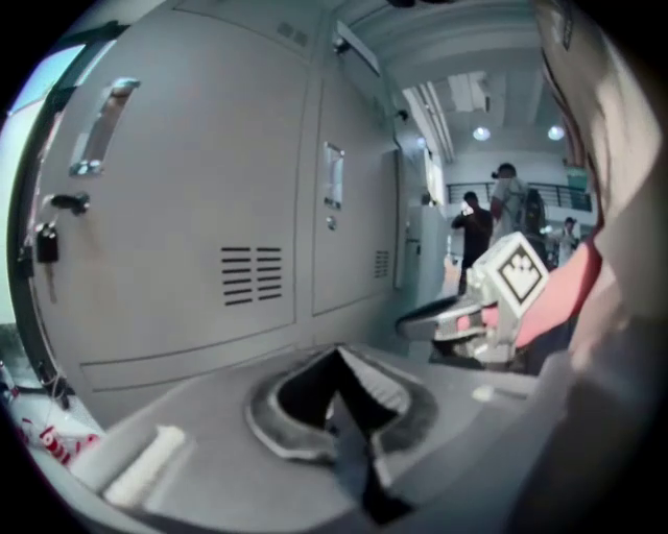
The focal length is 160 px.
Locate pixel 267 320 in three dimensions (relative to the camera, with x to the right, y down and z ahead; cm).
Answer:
(-8.0, 6.5, 17.4)

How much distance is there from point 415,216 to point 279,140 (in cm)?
53.6

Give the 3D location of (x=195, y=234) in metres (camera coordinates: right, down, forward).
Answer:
(-0.125, -0.030, 0.113)

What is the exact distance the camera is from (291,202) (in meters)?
0.183

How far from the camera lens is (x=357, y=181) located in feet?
0.901

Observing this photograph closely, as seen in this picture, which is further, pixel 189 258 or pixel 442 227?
pixel 442 227

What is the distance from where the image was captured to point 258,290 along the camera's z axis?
0.164 meters

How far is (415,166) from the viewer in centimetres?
55.3

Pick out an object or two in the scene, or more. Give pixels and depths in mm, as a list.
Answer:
- grey locker doors (198,197): 110 mm

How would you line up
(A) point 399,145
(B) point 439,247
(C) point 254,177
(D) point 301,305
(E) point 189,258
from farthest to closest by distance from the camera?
(B) point 439,247, (A) point 399,145, (D) point 301,305, (C) point 254,177, (E) point 189,258

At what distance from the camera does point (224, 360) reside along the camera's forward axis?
0.446 ft

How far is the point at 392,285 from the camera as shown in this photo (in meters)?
0.433

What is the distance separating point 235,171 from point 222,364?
0.205m

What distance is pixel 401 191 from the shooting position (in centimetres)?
41.3

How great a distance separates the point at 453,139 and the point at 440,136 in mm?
1134

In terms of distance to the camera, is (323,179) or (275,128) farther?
(323,179)

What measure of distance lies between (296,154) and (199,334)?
0.775 feet

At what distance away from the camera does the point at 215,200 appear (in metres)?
0.122
